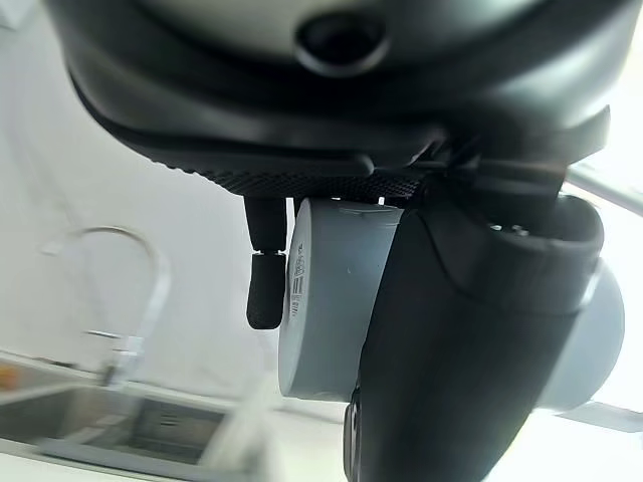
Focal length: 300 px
1. Who is nearer to the camera, the spot at pixel x=352, y=122 or the spot at pixel x=71, y=283?
spot at pixel x=352, y=122
2. Which is nearer to us in this shot, the spot at pixel x=377, y=345 or the spot at pixel x=109, y=14?
spot at pixel x=109, y=14
3. Camera distance of the spot at pixel x=422, y=237? Measure in millimetres. Digits only.
63
4. camera to the spot at pixel x=476, y=447 distance pls
Measure in millimetres. Digits only.
61
5. What's the depth of the spot at pixel x=355, y=464 in this frame? Measure in millimetres. Digits only.
82
6. What's the as-the-crow-flies distance from the spot at pixel x=109, y=14 to the spot at pixel x=352, y=122? Measure in millimetres. Digits only.
39
